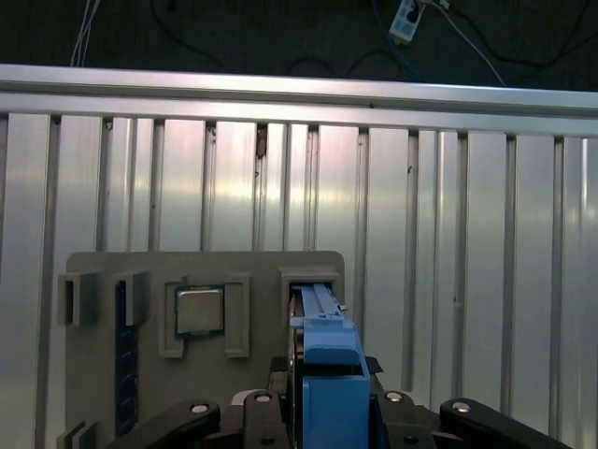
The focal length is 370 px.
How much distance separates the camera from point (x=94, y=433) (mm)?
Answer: 268 millimetres
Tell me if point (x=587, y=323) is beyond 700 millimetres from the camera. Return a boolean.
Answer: false
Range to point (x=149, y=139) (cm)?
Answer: 28.7 centimetres
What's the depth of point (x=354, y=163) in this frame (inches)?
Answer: 11.5 inches
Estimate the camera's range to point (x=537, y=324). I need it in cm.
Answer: 29.2 centimetres
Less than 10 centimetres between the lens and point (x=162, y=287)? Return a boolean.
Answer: false
